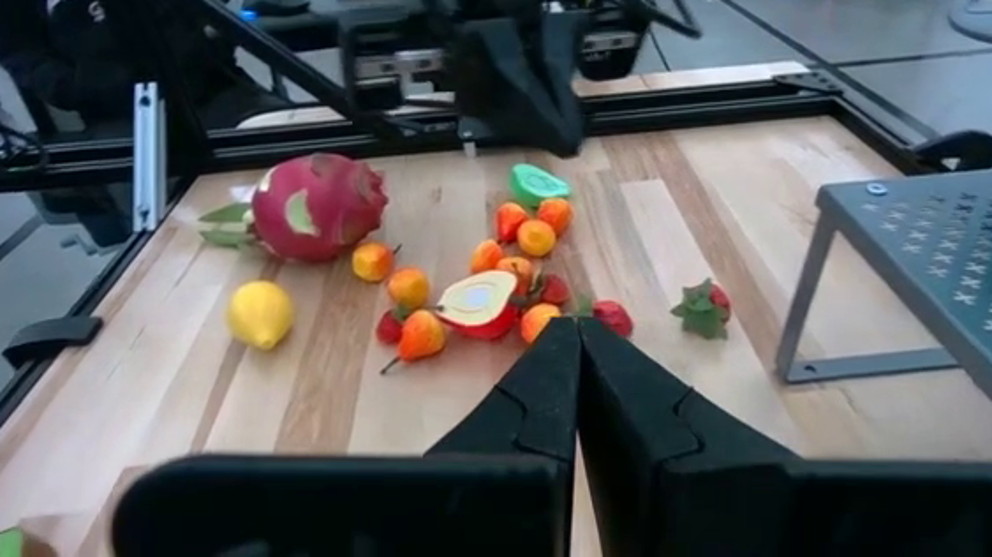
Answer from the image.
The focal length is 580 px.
> By the rule that equal-sized things look smaller with distance, which of two equal-sized objects at these positions would seem smallest, the black hoodie or the lemon?
the black hoodie
> If the picture were gradually cropped from its right side, which of the lemon or the black hoodie would survive longer?
the black hoodie
> In a horizontally flipped copy of this photo, is the black hoodie to the right or left of the lemon?
right
> Considering only the black hoodie and the lemon, is the lemon in the foreground or the background?
the foreground
> If this photo were flipped upside down, would the black hoodie appear above the lemon?
no
